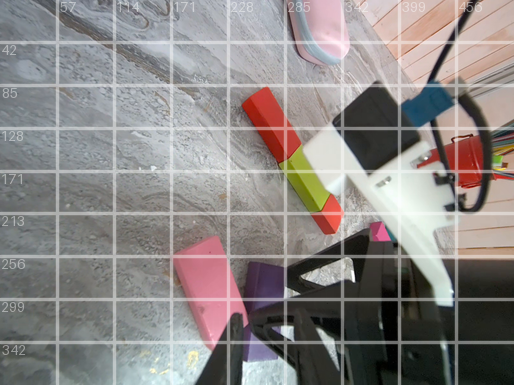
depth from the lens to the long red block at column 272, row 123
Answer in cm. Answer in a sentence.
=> Measured from the camera, the long red block at column 272, row 123 is 19.3cm away.
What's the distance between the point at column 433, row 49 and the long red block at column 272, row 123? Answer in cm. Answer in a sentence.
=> A straight line from the point at column 433, row 49 to the long red block at column 272, row 123 would be 62.5cm long.
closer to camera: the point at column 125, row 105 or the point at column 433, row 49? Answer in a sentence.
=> Out of the point at column 125, row 105 and the point at column 433, row 49, closest to the camera is the point at column 125, row 105.
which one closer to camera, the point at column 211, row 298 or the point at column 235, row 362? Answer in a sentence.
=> Between the point at column 211, row 298 and the point at column 235, row 362, the one closer to the camera is the point at column 235, row 362.
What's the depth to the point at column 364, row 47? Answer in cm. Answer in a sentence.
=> Looking through the camera, the point at column 364, row 47 is about 40.4cm away.
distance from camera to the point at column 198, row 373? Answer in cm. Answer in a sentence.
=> Along the camera's viewing axis, the point at column 198, row 373 is 13.3cm out.
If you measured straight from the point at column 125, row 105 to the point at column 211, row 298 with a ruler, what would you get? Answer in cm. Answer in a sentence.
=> Going straight from the point at column 125, row 105 to the point at column 211, row 298 covers 12.4cm.
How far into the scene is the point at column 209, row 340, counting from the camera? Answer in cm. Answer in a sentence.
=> The camera sees the point at column 209, row 340 at a depth of 12.9cm.
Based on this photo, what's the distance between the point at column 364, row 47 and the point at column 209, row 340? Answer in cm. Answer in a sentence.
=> The point at column 364, row 47 and the point at column 209, row 340 are 49.6cm apart.
